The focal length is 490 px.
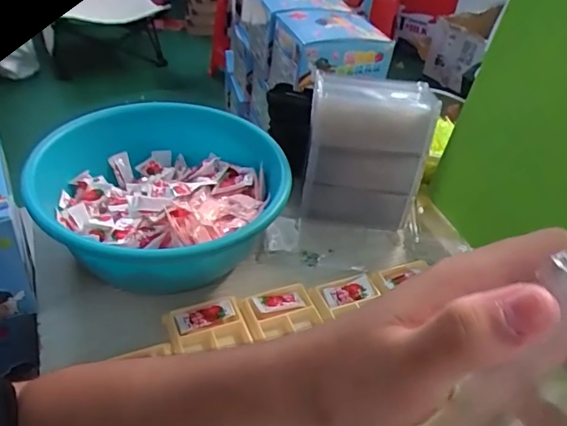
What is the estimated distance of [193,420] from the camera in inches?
9.72

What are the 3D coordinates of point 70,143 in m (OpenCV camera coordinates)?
(-0.254, -0.083, 0.584)

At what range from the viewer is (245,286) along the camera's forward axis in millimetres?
554

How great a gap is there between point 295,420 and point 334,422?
2.0cm

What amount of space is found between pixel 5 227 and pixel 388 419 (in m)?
0.371

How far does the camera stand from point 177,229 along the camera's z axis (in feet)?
1.622

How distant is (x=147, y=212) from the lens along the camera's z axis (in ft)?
1.733

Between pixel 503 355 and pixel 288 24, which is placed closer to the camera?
pixel 503 355

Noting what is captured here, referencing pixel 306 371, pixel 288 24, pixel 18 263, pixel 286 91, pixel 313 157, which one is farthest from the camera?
pixel 288 24

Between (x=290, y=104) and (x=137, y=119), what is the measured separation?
19.8 centimetres

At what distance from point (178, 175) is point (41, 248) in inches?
6.89

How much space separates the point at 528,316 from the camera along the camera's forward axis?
148 mm

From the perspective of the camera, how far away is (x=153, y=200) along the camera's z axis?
54.4 centimetres

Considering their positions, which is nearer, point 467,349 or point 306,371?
point 467,349

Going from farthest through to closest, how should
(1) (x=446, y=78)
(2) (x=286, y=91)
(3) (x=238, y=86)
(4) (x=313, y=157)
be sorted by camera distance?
(1) (x=446, y=78), (3) (x=238, y=86), (2) (x=286, y=91), (4) (x=313, y=157)

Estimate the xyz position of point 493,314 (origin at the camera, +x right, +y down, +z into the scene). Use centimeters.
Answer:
(6.5, 3.2, 15.2)

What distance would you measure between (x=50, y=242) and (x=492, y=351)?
1.625 ft

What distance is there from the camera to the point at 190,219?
0.515 meters

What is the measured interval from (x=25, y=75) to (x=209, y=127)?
76.83 inches

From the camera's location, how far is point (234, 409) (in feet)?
0.761

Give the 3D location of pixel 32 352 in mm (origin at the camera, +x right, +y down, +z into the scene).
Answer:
(-266, 147, 520)

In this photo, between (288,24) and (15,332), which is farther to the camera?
(288,24)

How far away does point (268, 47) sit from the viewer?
810 mm
